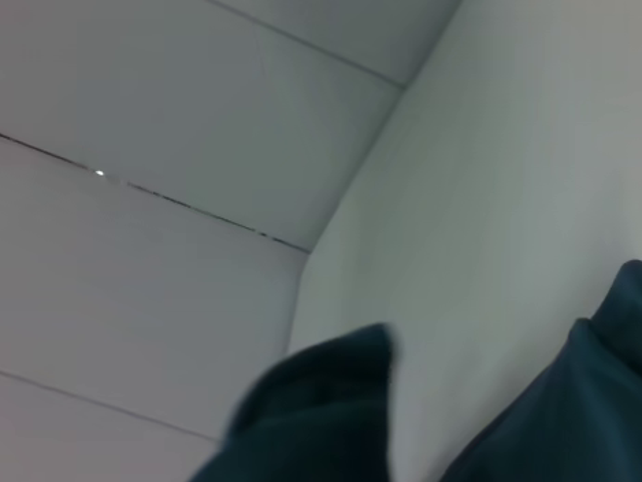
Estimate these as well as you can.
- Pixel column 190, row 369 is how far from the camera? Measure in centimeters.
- 118 cm
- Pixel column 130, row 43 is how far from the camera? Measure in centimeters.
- 115 cm
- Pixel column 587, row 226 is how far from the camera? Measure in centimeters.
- 49 cm
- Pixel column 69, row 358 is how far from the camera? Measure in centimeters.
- 113 cm
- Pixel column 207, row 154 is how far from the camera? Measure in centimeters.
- 127 cm
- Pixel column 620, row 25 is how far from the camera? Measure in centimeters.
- 56 cm
